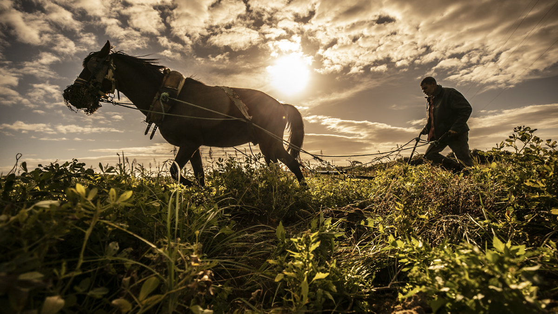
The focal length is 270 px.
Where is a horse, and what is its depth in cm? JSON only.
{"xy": [188, 116], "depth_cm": 281.7}
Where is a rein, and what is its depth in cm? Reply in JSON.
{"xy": [271, 135], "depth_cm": 296.0}
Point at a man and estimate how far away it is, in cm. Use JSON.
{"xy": [444, 122], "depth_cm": 362.8}
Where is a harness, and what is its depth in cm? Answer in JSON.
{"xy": [162, 99], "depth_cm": 282.1}
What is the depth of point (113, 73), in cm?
307.3
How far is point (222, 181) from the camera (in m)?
1.953
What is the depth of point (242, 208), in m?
1.925
